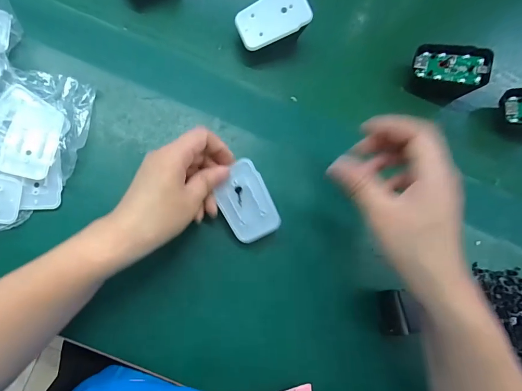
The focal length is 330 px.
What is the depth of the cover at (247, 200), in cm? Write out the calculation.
Edge pixels: (235, 161), (270, 233)
Actual size ≈ 7.3 cm
Apparent size = √((270 - 235)² + (233 - 161)²) = 80 px
Distance = focal length · actual size / apparent size = 330 · 7.3 / 80 = 30.1 cm
